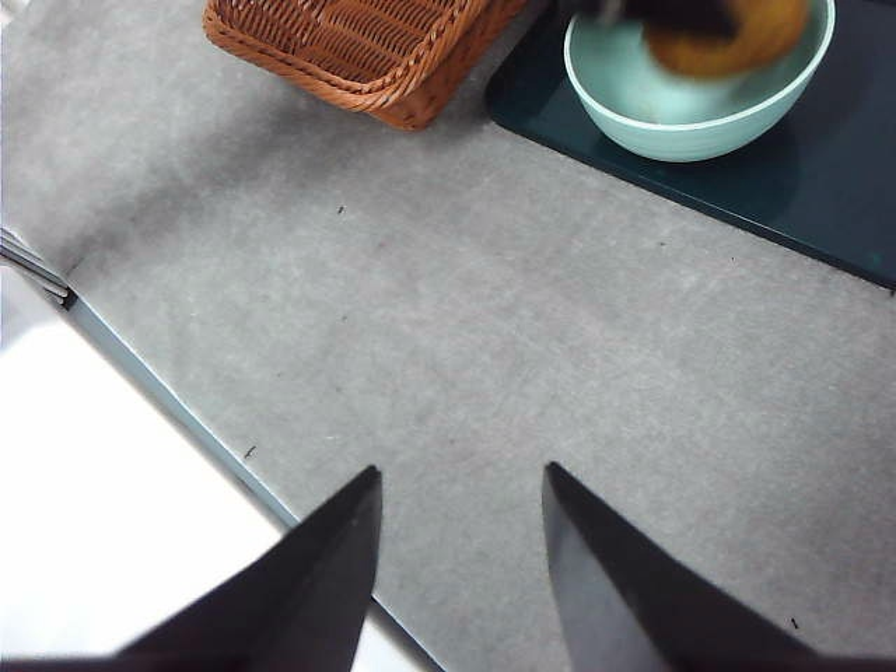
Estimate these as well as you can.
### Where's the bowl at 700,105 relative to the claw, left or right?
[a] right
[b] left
a

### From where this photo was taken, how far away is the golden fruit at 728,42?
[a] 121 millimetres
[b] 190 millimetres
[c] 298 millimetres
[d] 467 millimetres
c

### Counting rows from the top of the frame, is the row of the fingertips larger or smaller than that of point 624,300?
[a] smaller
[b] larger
b

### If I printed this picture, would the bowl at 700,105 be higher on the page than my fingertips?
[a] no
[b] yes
b

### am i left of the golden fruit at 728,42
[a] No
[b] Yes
b

